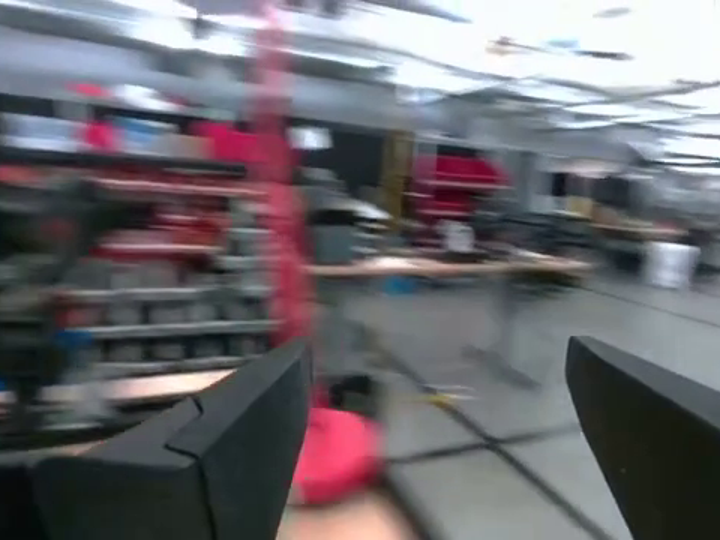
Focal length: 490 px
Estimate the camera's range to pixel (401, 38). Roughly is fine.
474 centimetres.
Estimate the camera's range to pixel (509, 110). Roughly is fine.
517 centimetres.
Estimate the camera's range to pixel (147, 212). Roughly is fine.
217 centimetres.
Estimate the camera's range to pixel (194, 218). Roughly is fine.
219 centimetres.
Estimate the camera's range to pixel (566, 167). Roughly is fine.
522 centimetres.
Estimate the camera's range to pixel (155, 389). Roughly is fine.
75 centimetres.
